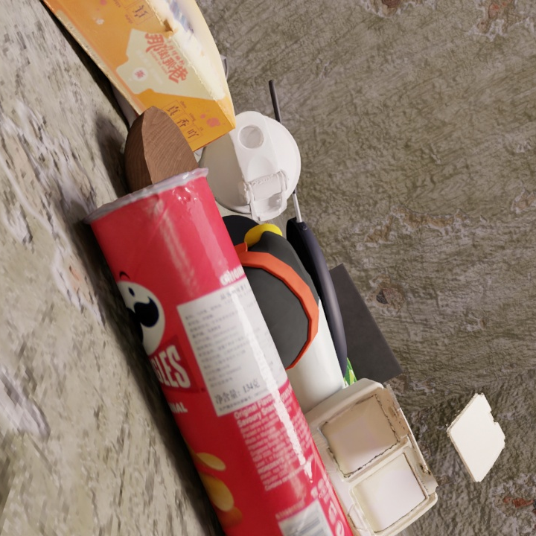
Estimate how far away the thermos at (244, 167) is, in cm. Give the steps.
Edge pixels: (272, 118), (229, 209)
True size across the line of sight ≈ 10.7 cm
Size in the image = √((272 - 229)² + (209 - 118)²) = 101 px
Focal length ≈ 680 px
Depth = focal length × true size / size in the image = 680 × 10.7 / 101 = 72.0 cm
